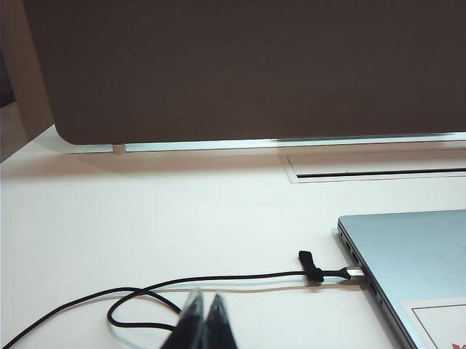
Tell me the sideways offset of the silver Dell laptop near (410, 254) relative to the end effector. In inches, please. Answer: 7.0 to the right
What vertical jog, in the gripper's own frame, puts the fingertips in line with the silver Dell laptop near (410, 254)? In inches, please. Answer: 5.9 down
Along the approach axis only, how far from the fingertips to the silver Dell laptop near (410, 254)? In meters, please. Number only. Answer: 0.188
